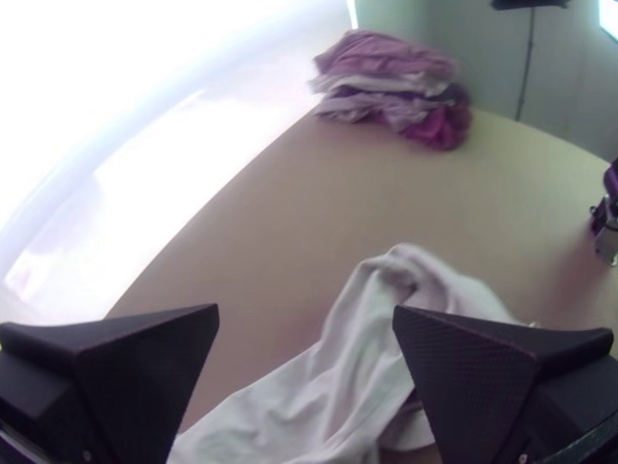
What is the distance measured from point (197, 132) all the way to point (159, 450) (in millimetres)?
649

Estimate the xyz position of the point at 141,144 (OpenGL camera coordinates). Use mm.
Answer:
(-336, 177, -510)

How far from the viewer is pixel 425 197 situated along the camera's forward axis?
438 millimetres

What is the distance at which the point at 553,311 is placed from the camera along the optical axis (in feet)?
0.909

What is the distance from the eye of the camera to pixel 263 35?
0.630 metres

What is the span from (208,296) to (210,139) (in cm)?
39.7

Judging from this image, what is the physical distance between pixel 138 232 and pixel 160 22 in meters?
0.441

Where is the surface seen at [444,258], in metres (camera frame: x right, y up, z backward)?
(0.180, -0.034, -0.365)

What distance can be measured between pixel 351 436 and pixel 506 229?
1.155ft

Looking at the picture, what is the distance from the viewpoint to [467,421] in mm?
58

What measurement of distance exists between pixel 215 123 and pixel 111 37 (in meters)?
0.324

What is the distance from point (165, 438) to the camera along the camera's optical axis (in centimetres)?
6.2

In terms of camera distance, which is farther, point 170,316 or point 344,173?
point 344,173

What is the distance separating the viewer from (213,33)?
1.733 ft

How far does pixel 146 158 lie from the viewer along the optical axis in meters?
0.527

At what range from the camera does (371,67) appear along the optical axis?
1.677ft

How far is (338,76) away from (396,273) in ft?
1.518

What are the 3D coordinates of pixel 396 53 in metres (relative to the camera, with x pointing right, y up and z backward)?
(0.170, 0.346, -0.483)

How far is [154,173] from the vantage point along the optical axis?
55.1cm

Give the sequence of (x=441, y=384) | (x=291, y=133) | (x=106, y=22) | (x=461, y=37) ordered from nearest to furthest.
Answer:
1. (x=441, y=384)
2. (x=106, y=22)
3. (x=291, y=133)
4. (x=461, y=37)

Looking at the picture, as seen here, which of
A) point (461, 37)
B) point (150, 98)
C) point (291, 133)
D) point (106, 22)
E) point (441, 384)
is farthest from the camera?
point (461, 37)

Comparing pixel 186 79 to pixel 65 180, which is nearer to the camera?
pixel 65 180
